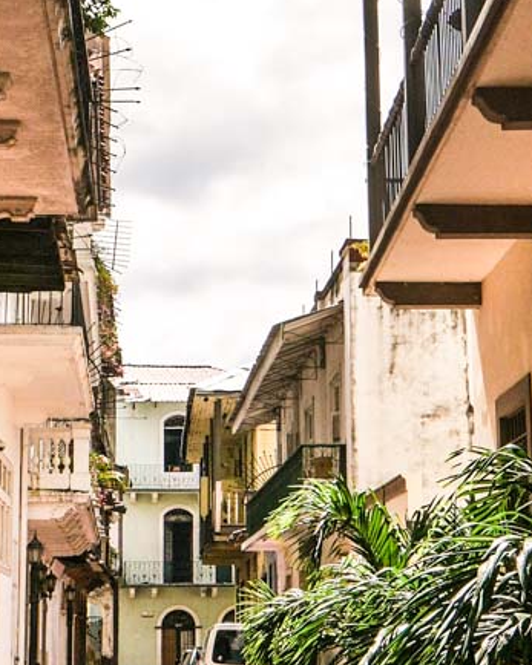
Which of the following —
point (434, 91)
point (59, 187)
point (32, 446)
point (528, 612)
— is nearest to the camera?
point (528, 612)

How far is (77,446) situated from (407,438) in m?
9.97

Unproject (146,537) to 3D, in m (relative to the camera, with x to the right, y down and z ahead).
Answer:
(-4.69, 8.03, 64.27)

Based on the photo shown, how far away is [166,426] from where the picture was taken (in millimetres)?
66463

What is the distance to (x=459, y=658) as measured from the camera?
251 inches

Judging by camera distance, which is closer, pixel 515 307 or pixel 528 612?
pixel 528 612

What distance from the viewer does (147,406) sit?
66.1 meters

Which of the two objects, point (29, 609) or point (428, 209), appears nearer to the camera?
point (428, 209)

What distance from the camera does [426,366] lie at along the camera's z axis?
26474 mm

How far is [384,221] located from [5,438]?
9766mm

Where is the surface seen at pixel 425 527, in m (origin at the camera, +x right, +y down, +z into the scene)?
(1.10, 1.34, 11.28)

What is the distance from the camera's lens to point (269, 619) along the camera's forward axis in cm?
1310

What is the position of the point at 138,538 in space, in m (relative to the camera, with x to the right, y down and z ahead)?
(-4.99, 8.08, 64.20)

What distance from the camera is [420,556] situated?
297 inches

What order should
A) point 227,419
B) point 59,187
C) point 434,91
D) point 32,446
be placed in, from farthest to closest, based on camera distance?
point 227,419 > point 32,446 > point 59,187 > point 434,91

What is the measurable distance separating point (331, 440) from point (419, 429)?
5358 millimetres

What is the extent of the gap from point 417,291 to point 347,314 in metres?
10.7

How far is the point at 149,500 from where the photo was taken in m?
65.2

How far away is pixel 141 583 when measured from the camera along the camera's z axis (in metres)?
63.0

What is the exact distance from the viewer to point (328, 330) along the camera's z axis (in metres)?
31.0

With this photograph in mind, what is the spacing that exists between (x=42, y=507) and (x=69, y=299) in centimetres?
867

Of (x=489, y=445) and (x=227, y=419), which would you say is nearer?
(x=489, y=445)

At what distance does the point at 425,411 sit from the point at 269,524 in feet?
44.8
